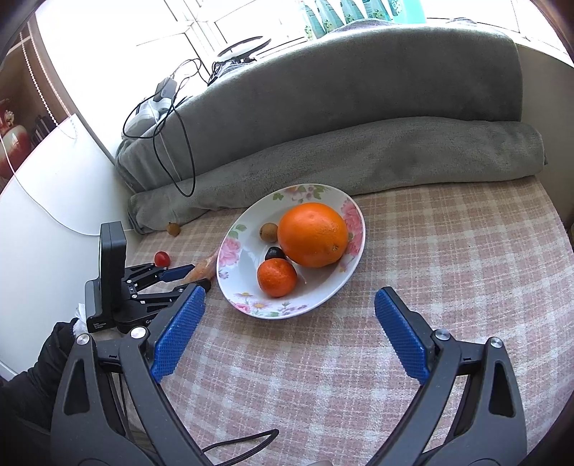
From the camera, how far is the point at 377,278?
0.671 feet

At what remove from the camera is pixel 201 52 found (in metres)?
0.744

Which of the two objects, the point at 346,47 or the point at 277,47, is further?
the point at 277,47

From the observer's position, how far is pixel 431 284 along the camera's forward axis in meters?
0.173

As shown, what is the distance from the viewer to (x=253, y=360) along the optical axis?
194 millimetres

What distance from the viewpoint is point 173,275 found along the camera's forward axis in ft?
0.928

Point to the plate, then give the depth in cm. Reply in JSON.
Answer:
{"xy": [251, 308], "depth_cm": 20.4}

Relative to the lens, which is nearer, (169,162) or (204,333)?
(204,333)

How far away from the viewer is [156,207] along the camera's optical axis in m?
0.438

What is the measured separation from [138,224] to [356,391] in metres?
0.548

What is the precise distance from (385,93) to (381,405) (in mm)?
326

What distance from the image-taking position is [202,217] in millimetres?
417

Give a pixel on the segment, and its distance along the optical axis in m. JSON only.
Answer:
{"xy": [206, 267], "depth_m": 0.281}

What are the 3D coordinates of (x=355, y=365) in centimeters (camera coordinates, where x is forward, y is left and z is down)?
(15.7, -5.8, 12.0)

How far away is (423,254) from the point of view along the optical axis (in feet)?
0.646

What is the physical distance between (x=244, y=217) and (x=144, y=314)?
0.599ft

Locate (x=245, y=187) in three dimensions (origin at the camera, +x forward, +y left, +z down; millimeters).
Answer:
(327, 65, -59)

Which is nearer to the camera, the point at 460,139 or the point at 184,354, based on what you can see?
the point at 460,139

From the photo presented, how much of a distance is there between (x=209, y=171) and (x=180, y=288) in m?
0.212
